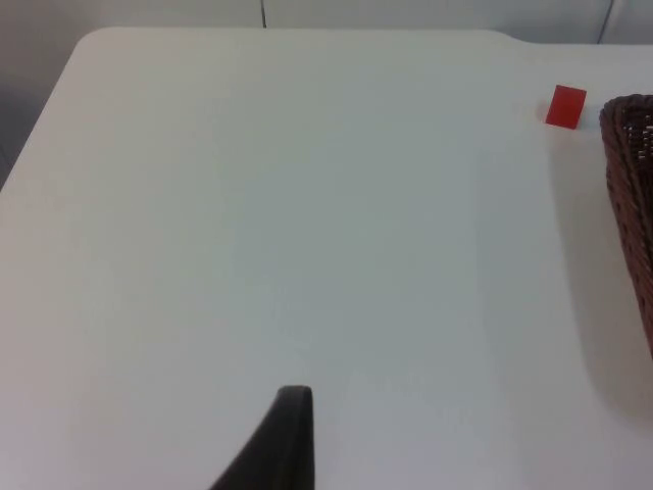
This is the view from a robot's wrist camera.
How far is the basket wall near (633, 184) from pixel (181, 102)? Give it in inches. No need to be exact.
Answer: approx. 17 inches
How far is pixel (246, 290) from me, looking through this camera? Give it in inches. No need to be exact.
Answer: approx. 19 inches
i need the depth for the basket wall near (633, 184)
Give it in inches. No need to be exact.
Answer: approx. 18 inches
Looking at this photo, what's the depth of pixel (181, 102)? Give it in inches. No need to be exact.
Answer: approx. 26 inches
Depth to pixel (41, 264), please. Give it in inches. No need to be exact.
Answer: approx. 20 inches
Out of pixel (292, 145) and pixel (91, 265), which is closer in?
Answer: pixel (91, 265)
